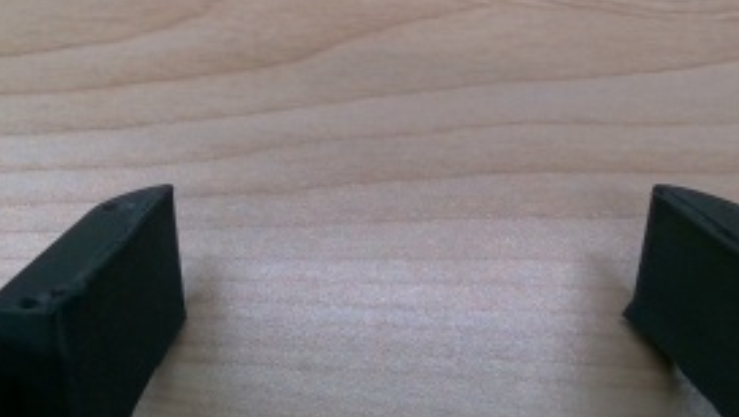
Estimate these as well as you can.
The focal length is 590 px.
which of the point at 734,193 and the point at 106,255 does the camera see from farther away The point at 734,193.
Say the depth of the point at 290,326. 4.0 inches.
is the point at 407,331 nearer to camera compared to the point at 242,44 Yep.
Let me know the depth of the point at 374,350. 4.0 inches.
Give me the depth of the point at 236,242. 4.3 inches.
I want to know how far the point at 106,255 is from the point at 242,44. 2.9 inches.
